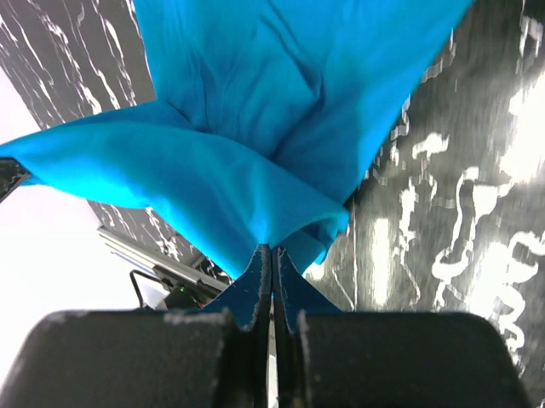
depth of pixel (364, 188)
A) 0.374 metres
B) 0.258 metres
B
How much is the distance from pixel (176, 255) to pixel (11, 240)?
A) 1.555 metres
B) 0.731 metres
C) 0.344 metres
C
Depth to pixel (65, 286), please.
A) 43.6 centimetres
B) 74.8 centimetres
B
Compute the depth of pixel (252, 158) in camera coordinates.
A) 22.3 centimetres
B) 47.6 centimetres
A
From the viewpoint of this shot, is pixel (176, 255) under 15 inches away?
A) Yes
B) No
B
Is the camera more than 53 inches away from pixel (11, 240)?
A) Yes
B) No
B
